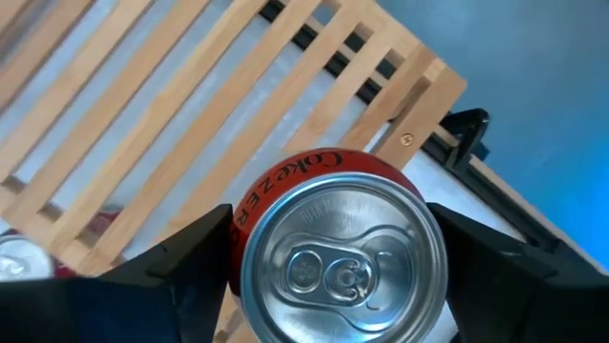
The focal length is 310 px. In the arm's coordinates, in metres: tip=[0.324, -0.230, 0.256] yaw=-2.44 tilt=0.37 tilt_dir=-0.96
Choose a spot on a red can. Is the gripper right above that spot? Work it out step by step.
Red can: at (343, 267)
Where the gripper would land: (333, 223)
Offset right in the image ≈ -0.002 m
Offset up in the image ≈ -0.007 m
Image right, in the arm's axes = (cos(yaw), sin(yaw)) = (cos(-2.44), sin(-2.44)) = (-0.764, -0.645)
Image up, in the arm's axes = (-sin(yaw), cos(yaw)) = (0.645, -0.764)
Move = offset right × image right + offset up × image up = -0.002 × (-0.764, -0.645) + (-0.007) × (0.645, -0.764) = (-0.003, 0.007) m
New position = tip + move = (0.324, -0.230) + (-0.003, 0.007) = (0.321, -0.223) m
Distance to move = √((-0.003)² + 0.007²) = 0.008 m
Lined up (within 0.02 m)? 0.008 < 0.02, so yes
